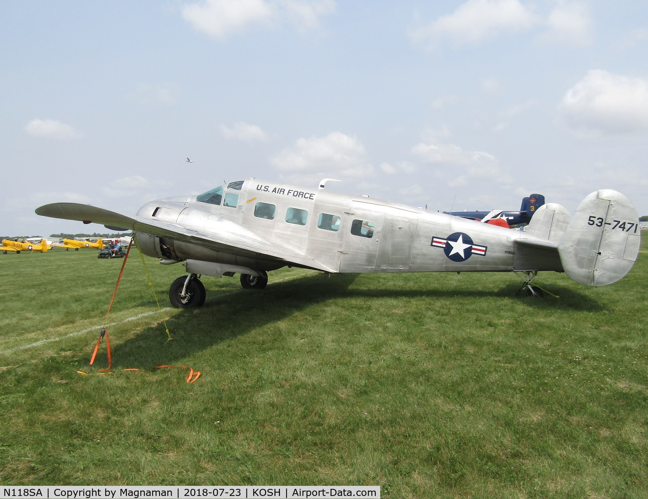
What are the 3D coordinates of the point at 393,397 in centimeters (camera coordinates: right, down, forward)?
(93, 200, 462)

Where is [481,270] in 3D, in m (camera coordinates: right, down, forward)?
(4.31, 0.59, 9.41)

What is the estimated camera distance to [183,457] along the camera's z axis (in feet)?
11.6

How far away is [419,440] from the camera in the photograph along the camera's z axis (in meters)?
3.74

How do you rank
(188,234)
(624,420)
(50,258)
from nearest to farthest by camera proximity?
(624,420) < (188,234) < (50,258)

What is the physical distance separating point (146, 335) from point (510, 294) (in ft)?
31.3

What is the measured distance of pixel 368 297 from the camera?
10266mm

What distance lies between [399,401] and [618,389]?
3.07 meters

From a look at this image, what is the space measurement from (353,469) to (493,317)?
5.92 m

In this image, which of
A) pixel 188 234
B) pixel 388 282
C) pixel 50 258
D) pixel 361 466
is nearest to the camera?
pixel 361 466

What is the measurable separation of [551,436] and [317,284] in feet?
30.8

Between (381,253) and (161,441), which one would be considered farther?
(381,253)

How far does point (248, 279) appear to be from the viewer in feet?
39.7

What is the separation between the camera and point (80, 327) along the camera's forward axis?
8.08 m

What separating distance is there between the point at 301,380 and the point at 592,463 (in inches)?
137

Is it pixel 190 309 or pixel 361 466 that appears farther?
pixel 190 309

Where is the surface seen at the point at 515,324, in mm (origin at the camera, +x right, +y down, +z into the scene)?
(4152, 1626, 7418)

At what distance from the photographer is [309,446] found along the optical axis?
3.66m

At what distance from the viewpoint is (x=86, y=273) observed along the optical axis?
666 inches

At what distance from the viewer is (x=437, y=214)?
9.77m

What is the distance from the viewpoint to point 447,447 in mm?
3604

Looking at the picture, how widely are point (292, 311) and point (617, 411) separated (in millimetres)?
6543

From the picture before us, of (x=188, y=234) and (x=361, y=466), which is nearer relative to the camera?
(x=361, y=466)
